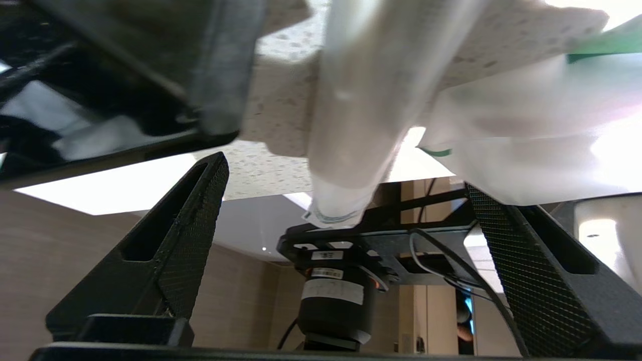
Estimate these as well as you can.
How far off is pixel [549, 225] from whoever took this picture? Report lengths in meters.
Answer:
0.086
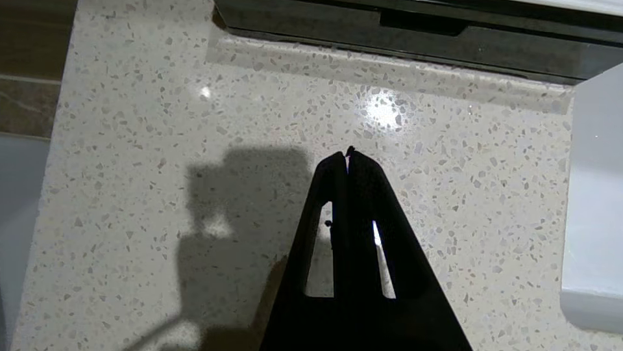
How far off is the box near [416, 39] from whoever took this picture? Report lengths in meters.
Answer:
0.228
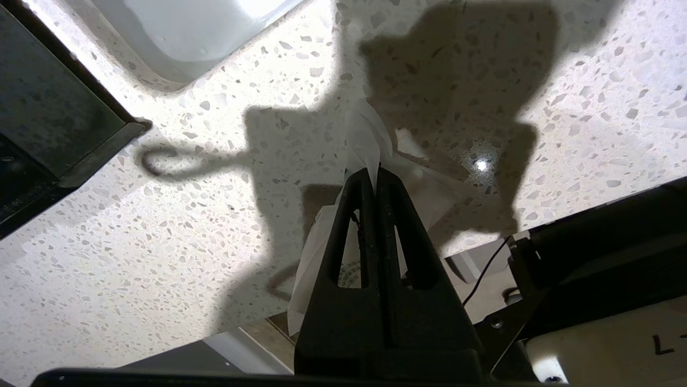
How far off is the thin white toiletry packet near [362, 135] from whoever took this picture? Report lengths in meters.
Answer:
0.134
